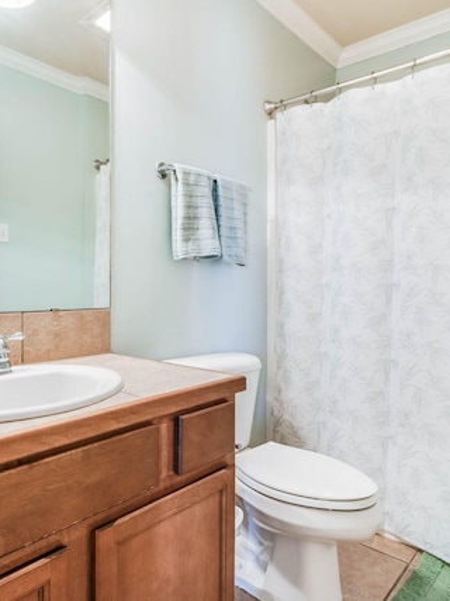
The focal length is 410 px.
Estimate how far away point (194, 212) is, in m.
1.472
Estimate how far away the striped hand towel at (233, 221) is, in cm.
162.8
